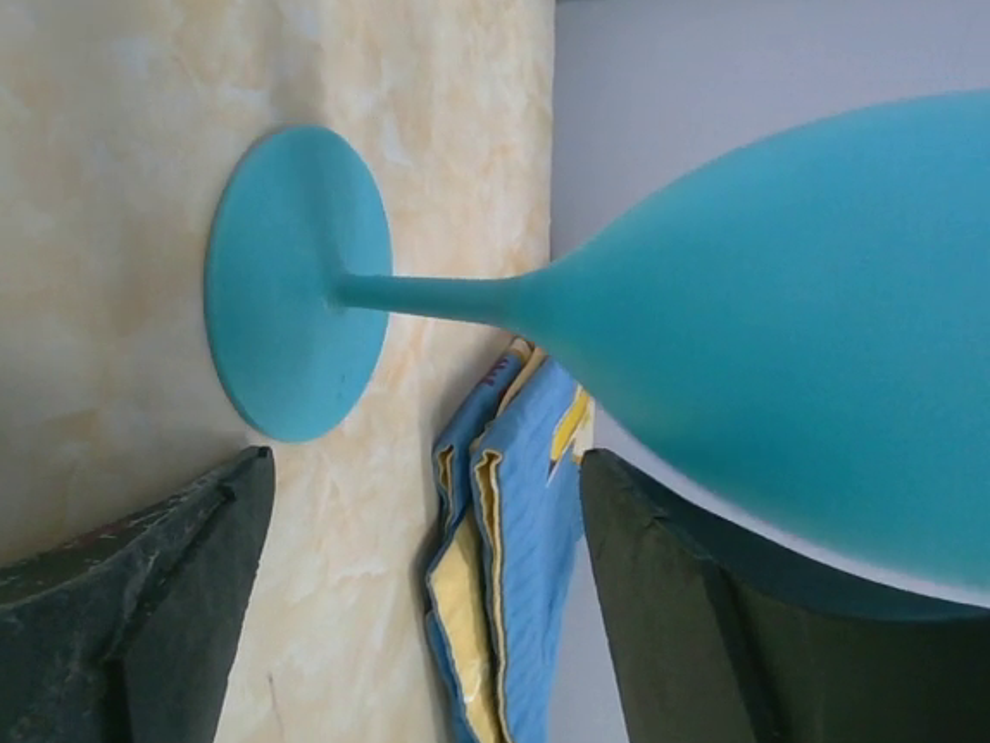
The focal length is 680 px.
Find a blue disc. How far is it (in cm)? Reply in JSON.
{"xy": [302, 221], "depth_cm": 15.5}
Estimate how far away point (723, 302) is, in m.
0.102
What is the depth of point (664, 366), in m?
0.111
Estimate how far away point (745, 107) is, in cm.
38.4
